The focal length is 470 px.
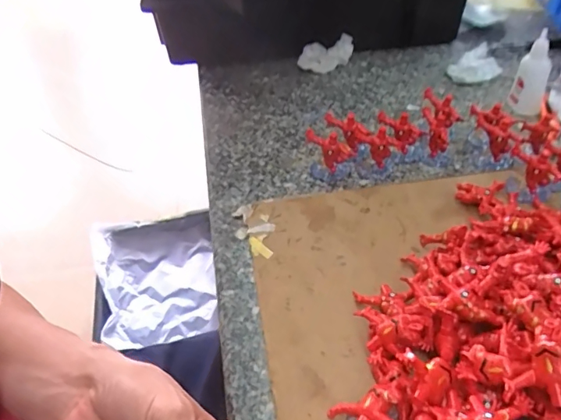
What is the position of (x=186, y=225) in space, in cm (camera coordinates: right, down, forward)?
(-24.2, 4.0, 122.0)

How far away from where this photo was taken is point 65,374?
0.874 ft

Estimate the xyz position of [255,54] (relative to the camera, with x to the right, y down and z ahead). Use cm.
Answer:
(-3.5, -21.7, 66.4)

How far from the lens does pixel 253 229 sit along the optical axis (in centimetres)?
41.3

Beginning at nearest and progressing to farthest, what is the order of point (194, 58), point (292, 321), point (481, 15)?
point (292, 321), point (194, 58), point (481, 15)

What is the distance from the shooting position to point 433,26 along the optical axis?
62.1cm

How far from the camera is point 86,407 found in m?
0.249

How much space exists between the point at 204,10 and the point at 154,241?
0.697 m

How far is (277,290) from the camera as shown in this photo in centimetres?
36.4

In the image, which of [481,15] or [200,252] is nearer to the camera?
[481,15]

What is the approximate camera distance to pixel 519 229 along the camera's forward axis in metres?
0.361

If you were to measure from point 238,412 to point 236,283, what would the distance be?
0.103 m

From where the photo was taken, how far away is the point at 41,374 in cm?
27.4

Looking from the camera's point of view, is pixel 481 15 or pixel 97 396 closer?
pixel 97 396

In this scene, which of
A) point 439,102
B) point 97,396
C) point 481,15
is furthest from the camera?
point 481,15

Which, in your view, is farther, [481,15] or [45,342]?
[481,15]

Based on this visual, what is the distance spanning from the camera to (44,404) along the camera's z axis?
263 mm

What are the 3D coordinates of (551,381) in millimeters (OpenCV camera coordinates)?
(136, 86, 235)

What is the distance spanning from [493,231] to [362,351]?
13.8 cm

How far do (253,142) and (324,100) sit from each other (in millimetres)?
119

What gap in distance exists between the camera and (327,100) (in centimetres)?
58.2

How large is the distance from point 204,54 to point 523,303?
1.704ft

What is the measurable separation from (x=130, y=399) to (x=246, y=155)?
305 millimetres
